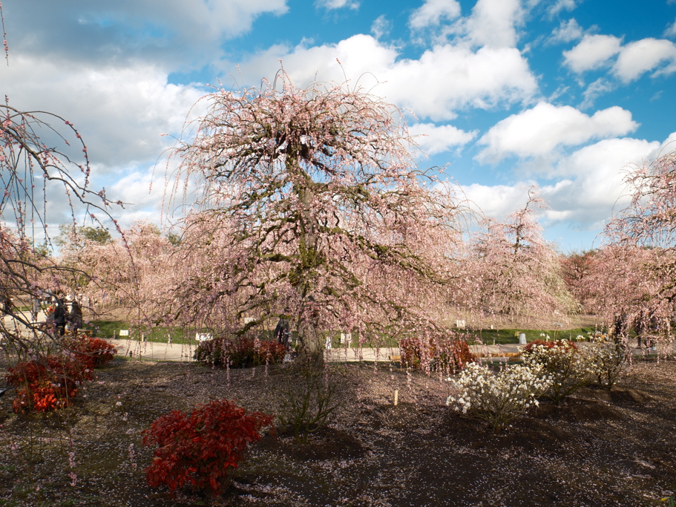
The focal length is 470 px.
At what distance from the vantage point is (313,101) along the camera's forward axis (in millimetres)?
8424

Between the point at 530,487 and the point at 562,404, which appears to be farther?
the point at 562,404

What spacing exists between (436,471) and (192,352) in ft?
38.3

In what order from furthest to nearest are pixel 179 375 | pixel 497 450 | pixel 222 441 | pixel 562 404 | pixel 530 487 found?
1. pixel 179 375
2. pixel 562 404
3. pixel 497 450
4. pixel 530 487
5. pixel 222 441

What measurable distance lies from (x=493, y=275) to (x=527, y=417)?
22.6ft

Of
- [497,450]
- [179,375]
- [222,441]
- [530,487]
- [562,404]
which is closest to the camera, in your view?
[222,441]

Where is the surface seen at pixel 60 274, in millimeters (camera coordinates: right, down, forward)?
(-10180, 760, 17469)

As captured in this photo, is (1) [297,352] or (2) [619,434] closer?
(2) [619,434]

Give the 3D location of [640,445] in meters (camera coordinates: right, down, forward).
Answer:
(4.98, 3.16, 7.55)

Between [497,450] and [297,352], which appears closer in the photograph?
[497,450]

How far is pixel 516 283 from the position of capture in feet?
50.6

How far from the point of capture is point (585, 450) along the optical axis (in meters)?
7.23

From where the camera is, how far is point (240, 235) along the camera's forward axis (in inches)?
319

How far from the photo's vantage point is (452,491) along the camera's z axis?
5732 mm

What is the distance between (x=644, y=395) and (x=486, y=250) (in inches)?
388

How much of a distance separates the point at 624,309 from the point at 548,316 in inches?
410

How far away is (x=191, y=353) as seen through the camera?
15.7 metres

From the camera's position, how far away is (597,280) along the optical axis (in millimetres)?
12856

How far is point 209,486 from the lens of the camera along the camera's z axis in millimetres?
5208

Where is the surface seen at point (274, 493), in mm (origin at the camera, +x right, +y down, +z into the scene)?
(-728, 2777, 5436)

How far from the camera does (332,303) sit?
330 inches

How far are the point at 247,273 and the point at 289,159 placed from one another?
7.74 feet

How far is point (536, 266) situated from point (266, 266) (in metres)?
18.8
